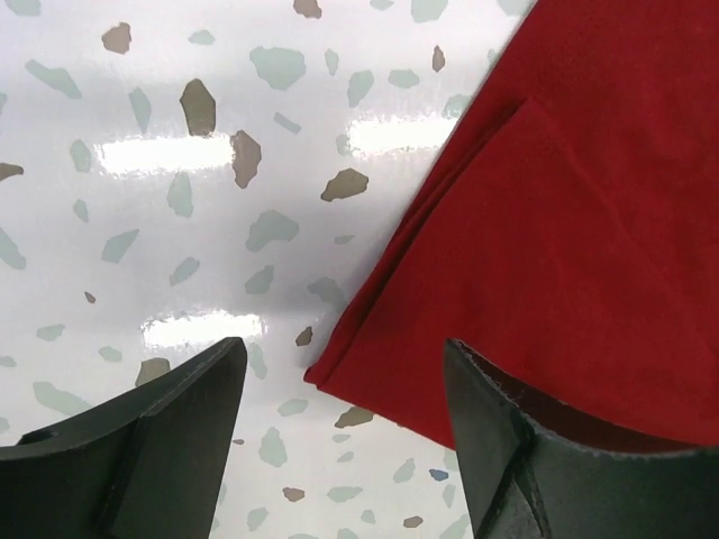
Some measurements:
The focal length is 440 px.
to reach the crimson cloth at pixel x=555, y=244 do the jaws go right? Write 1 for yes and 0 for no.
1

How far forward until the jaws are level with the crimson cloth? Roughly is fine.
55 mm

